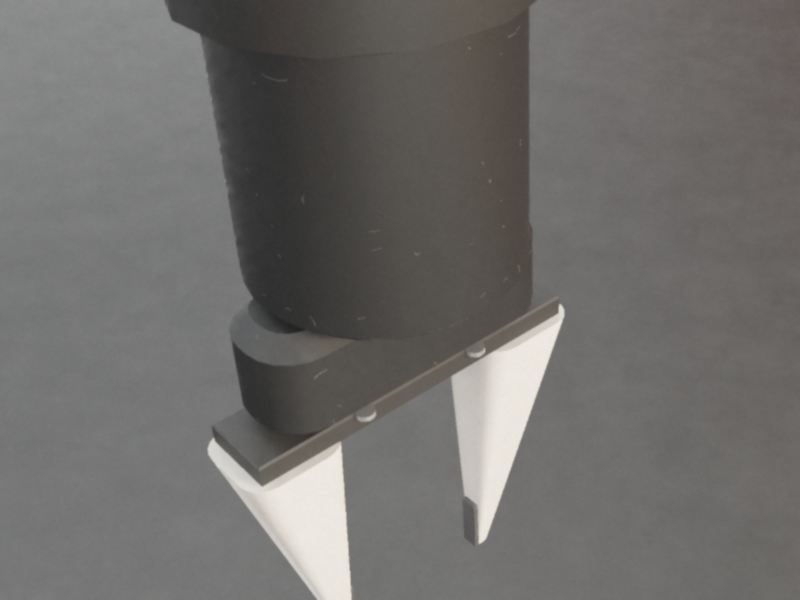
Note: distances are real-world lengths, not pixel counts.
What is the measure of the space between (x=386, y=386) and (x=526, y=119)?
7.0 centimetres

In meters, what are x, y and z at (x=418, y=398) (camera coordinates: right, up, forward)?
(0.015, -0.080, 1.031)

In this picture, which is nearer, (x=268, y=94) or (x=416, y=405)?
(x=268, y=94)

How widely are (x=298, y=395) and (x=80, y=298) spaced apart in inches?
36.74

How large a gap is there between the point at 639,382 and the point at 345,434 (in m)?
0.79

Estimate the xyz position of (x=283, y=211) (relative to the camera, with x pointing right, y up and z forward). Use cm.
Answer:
(-2.3, 1.7, 24.9)

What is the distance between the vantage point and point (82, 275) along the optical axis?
3.946ft

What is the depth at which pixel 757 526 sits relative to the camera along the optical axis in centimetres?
89.8

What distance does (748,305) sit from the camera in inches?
45.46

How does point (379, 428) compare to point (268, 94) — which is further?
point (379, 428)

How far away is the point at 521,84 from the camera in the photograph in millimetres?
250

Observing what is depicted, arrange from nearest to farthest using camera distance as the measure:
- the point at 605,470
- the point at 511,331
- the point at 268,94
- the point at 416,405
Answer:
the point at 268,94 < the point at 511,331 < the point at 605,470 < the point at 416,405

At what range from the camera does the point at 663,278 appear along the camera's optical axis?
1197 mm

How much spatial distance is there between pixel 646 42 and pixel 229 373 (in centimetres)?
93.9

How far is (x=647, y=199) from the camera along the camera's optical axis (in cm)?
133.8

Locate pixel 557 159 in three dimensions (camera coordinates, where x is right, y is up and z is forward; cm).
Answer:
(17.7, 15.8, 142.4)

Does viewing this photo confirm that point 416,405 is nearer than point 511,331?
No

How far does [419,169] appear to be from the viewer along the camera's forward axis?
239mm

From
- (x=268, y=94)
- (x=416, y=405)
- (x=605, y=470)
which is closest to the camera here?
(x=268, y=94)

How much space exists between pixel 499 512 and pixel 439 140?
70.1cm

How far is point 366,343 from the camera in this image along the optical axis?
278mm

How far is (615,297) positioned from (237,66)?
961 millimetres

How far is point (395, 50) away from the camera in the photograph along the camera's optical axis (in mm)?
217
